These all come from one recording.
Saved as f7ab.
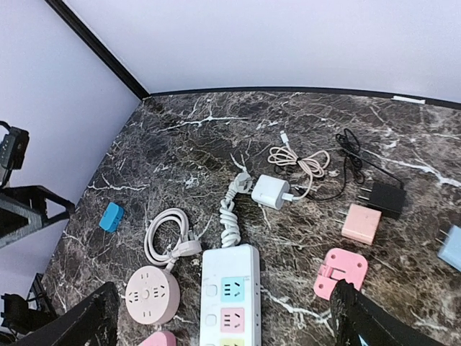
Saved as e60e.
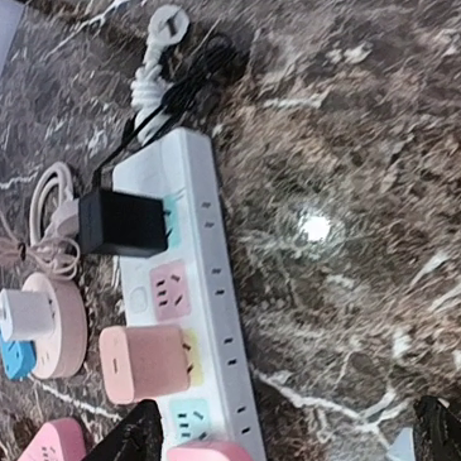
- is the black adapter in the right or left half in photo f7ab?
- right
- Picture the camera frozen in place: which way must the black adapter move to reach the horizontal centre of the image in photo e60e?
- right
